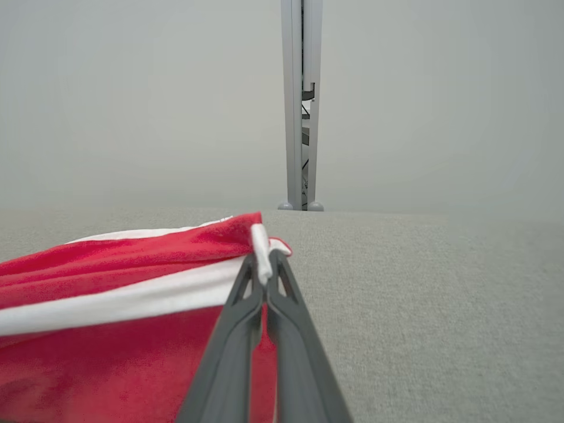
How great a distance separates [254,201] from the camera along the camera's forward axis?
73.1cm

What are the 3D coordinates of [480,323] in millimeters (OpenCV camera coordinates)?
(155, 87, 228)

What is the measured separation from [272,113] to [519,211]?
22.74 inches

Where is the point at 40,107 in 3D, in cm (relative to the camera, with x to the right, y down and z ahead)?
(-59.7, -25.9, 68.6)

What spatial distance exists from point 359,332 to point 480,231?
239 mm

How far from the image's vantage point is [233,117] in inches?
25.49

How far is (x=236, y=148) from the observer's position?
0.677m

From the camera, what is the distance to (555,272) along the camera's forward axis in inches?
11.34

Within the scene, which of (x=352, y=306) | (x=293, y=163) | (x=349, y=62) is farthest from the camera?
(x=293, y=163)

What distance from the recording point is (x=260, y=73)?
1.977ft

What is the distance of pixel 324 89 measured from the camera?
0.610 meters

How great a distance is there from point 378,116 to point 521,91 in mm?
248

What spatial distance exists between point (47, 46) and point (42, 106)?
14.4cm

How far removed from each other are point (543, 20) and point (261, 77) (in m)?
0.487

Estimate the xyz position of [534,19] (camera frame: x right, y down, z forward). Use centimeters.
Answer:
(41.8, -31.9, 51.0)

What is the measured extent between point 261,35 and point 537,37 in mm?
476

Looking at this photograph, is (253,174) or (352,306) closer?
(352,306)

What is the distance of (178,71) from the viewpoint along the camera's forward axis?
617 mm

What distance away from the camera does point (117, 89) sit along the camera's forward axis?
646 mm

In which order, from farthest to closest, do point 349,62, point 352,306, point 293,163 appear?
point 293,163
point 349,62
point 352,306

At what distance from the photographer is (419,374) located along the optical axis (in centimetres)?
18.9

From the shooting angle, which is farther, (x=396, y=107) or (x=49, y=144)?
(x=49, y=144)

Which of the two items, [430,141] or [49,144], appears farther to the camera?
[49,144]
